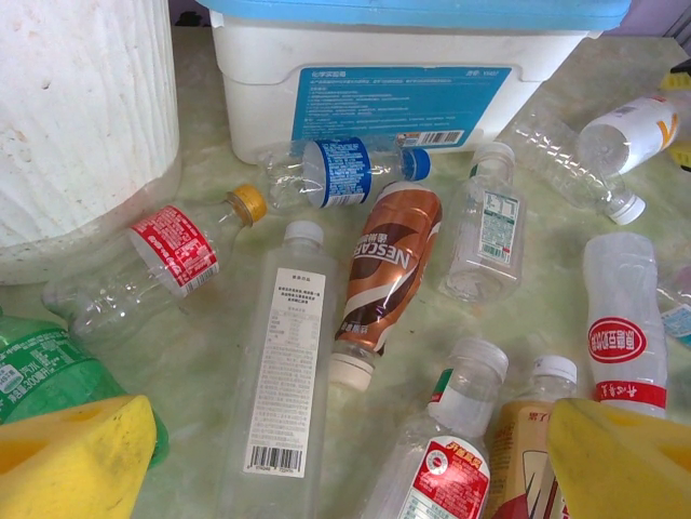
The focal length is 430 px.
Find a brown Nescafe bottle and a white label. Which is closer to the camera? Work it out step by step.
Brown Nescafe bottle: at (383, 270), depth ≈ 30.9 cm
White label: at (285, 368), depth ≈ 25.5 cm
Compare the depths: 25.5 < 30.9
Answer: white label
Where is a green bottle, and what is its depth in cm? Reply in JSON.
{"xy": [54, 378], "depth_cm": 22.8}
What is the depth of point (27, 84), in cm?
18.2
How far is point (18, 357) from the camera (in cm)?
22.8
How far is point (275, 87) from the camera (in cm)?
31.1
